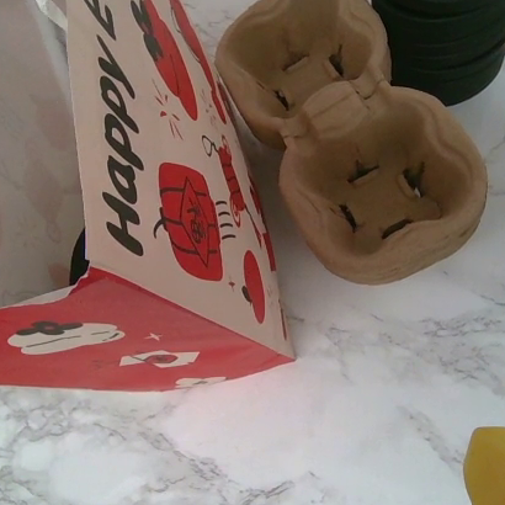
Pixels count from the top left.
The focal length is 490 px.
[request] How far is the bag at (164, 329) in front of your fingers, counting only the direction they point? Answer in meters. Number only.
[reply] 0.084
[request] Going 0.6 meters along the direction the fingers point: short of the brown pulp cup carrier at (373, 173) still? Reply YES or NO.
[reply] NO
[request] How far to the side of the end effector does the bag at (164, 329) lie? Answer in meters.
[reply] left by 0.024
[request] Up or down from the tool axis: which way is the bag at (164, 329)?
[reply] down
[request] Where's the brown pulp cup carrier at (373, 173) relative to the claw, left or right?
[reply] right
